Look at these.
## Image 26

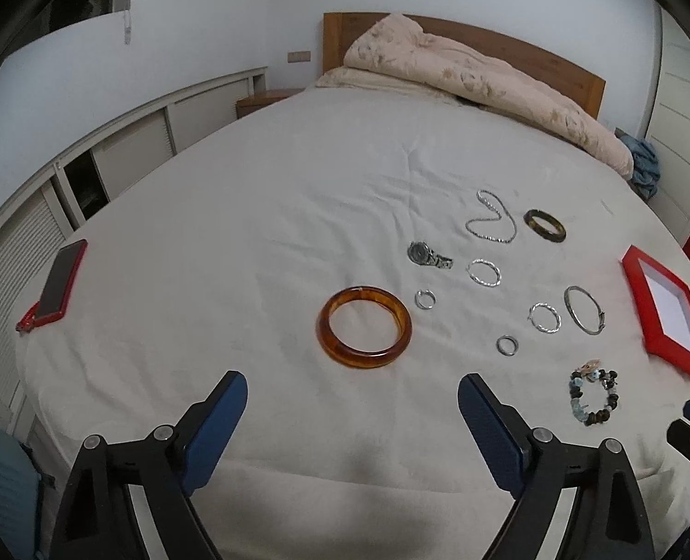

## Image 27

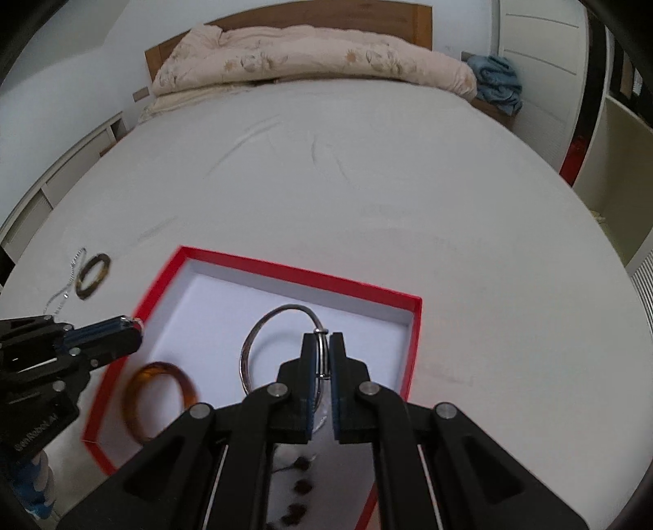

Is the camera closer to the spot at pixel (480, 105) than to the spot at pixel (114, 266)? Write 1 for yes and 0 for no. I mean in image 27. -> 0
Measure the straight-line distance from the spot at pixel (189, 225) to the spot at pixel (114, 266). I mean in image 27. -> 0.125 m.
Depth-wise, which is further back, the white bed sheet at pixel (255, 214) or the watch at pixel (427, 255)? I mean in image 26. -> The white bed sheet.
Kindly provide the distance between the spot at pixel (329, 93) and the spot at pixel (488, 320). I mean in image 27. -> 0.799 m.
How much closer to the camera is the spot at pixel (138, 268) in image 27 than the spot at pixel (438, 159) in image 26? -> 0.257 m.
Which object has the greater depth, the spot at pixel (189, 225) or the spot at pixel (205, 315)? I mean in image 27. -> The spot at pixel (189, 225).
